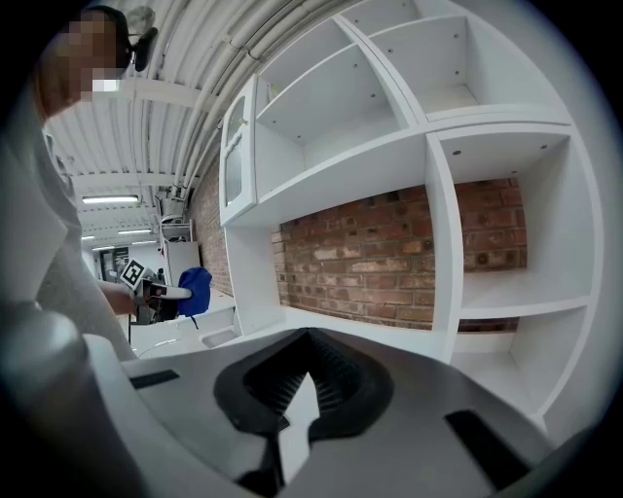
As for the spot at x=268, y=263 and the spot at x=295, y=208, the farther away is the spot at x=268, y=263.
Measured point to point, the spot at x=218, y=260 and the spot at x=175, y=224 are 161.0 cm apart.
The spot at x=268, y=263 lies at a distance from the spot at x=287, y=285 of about 18.3 cm.
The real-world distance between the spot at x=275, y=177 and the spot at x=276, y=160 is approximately 6.9 cm.
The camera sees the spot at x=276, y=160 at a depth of 45.7 cm.
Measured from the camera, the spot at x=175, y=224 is 210.8 cm away.
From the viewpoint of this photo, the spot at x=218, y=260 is 157.4 cm away.
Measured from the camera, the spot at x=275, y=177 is 45.2 cm away.
